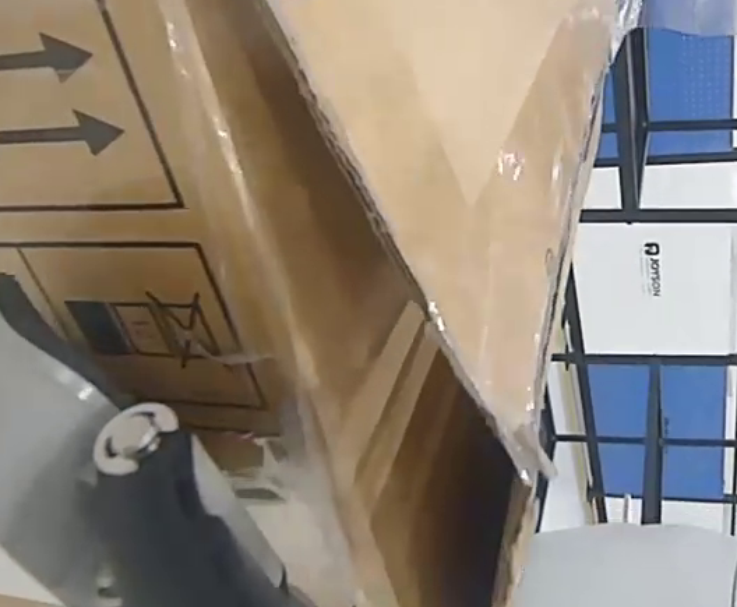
- How much deeper does point x=673, y=70 sit in the image than point x=182, y=116?
- The gap is 2751 millimeters.
- How much deeper does point x=727, y=575 sit in the image than point x=232, y=274?
- The gap is 393 millimeters.
- How much deeper does point x=700, y=490 sit in the image than point x=106, y=70?
- The gap is 3671 millimeters.
- How much is the distance from point x=673, y=70 to point x=700, y=490?
- Roughly 2474 millimeters.
